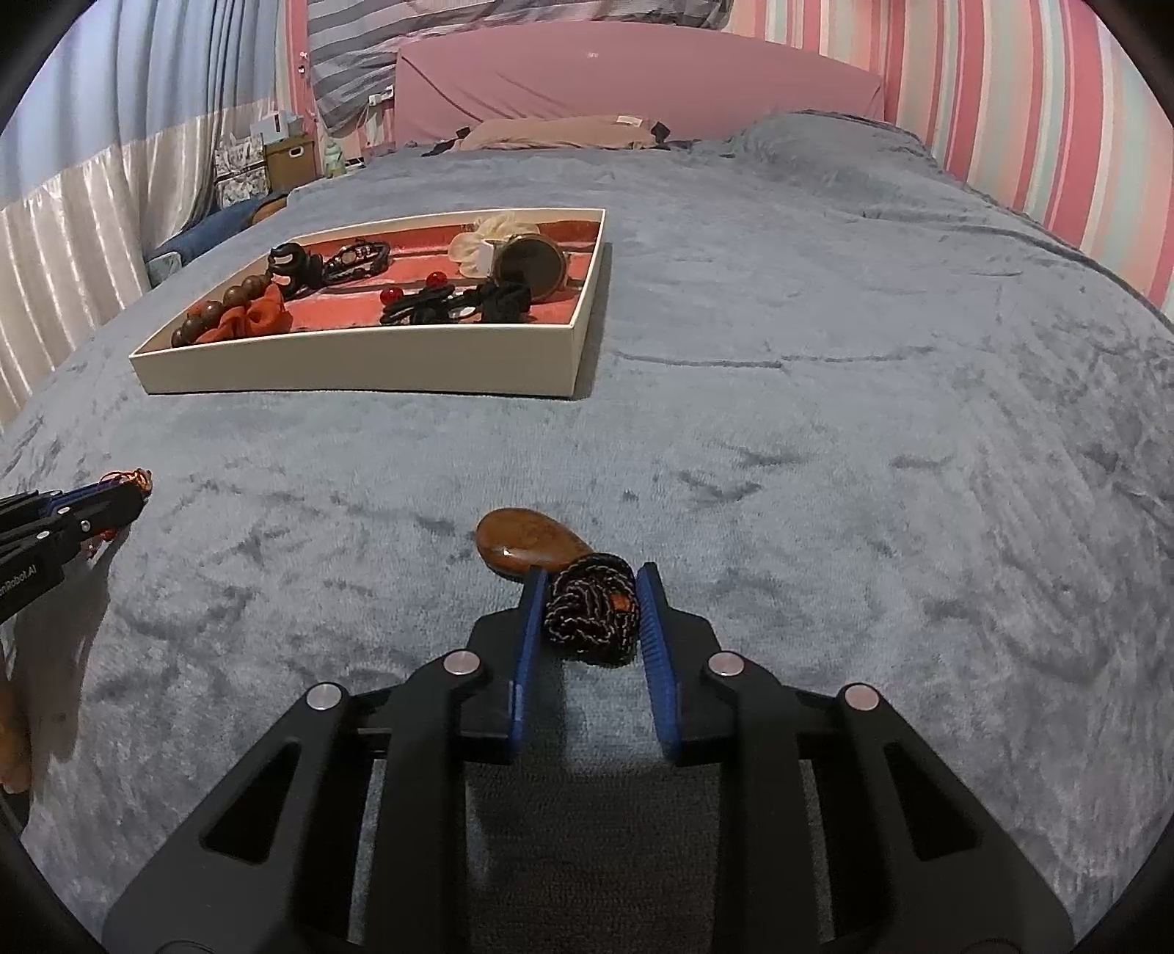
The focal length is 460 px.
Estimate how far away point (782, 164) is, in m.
0.889
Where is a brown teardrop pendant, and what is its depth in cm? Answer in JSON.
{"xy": [525, 547], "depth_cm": 12.9}
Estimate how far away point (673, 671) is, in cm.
7.4
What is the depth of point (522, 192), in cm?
55.5
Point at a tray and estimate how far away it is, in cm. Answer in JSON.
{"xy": [367, 360], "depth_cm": 18.7}
